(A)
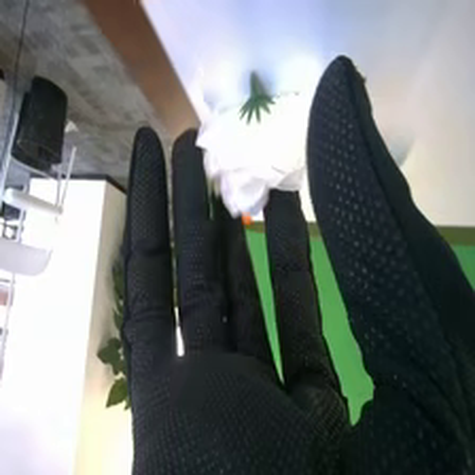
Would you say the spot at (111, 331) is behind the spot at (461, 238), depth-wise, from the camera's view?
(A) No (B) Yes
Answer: (B) Yes
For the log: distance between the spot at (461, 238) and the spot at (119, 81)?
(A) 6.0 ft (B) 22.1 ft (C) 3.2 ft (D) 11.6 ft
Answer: (A) 6.0 ft
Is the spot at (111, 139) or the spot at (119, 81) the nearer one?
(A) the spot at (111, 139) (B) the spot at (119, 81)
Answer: (B) the spot at (119, 81)
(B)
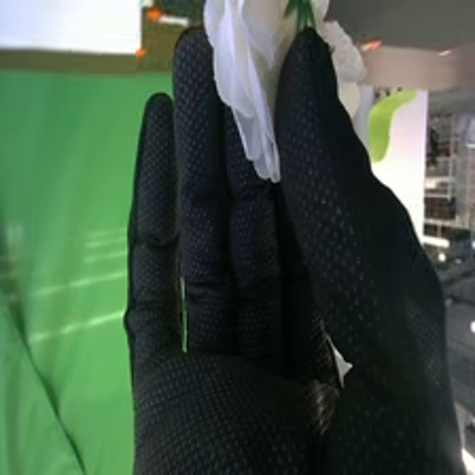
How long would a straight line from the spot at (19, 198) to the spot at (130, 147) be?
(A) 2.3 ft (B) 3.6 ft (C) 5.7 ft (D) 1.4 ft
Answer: (D) 1.4 ft
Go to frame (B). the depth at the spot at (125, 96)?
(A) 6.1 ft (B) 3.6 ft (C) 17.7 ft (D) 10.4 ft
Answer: (B) 3.6 ft
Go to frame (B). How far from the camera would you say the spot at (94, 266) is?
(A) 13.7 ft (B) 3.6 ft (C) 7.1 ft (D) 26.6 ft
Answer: (B) 3.6 ft
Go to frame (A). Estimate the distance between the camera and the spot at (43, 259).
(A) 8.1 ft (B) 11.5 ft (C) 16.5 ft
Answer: (A) 8.1 ft
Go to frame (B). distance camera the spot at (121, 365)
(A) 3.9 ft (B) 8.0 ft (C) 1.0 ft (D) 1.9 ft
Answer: (A) 3.9 ft
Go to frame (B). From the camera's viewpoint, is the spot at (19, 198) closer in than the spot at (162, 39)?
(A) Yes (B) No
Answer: (B) No
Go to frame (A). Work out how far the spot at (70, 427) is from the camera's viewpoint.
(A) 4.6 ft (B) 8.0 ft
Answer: (B) 8.0 ft
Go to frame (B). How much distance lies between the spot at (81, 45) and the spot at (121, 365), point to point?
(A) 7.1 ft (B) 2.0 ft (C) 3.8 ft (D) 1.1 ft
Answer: (C) 3.8 ft
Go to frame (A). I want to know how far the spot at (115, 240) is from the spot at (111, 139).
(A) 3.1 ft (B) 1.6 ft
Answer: (A) 3.1 ft
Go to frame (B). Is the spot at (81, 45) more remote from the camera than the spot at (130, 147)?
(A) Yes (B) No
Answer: (B) No
